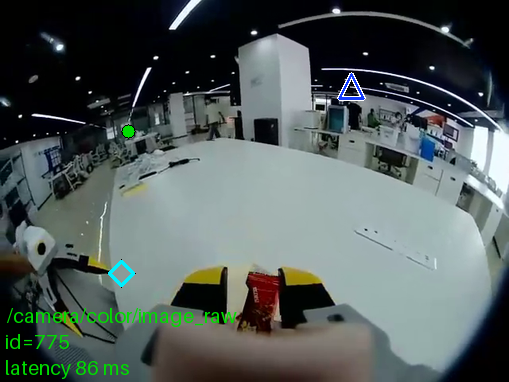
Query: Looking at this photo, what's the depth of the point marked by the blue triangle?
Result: About 15.1 feet
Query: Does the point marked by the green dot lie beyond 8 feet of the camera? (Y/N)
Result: Y
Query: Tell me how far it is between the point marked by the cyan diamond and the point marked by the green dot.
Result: About 22.3 feet
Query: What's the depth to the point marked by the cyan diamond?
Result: About 0.9 feet
